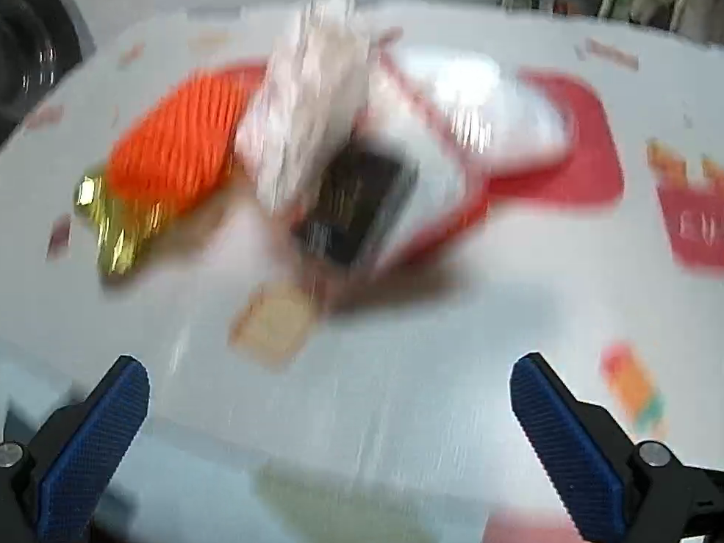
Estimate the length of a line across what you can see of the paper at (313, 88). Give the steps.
Actual size: about 11.4 cm
Opposite edges: (258, 199), (353, 10)
Size in pixels = sqrt((353 - 258)^2 + (199 - 10)^2) = 212 px
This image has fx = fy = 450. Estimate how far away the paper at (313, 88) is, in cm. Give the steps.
Depth = focal length * actual size / size in pixels = 450 * 11.4 / 212 = 24.2 cm
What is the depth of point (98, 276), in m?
0.276
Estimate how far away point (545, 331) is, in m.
0.203
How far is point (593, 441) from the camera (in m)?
0.070
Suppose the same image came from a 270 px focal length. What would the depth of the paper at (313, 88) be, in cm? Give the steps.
Depth = focal length * actual size / size in pixels = 270 * 11.4 / 212 = 14.5 cm
